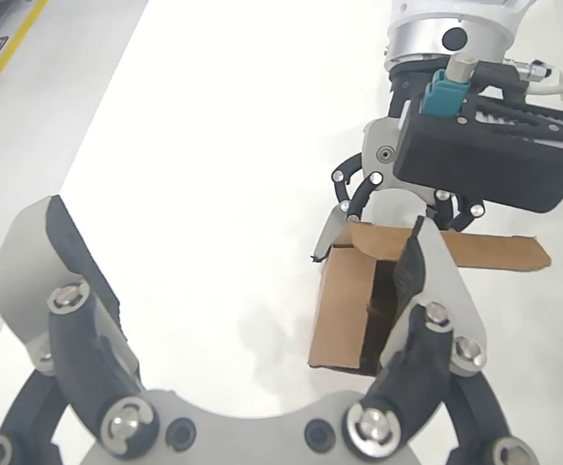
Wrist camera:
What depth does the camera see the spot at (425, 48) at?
20.0cm.
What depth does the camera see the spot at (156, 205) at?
34.6cm.
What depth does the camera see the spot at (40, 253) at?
8.2cm.
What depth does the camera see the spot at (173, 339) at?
29.4cm.
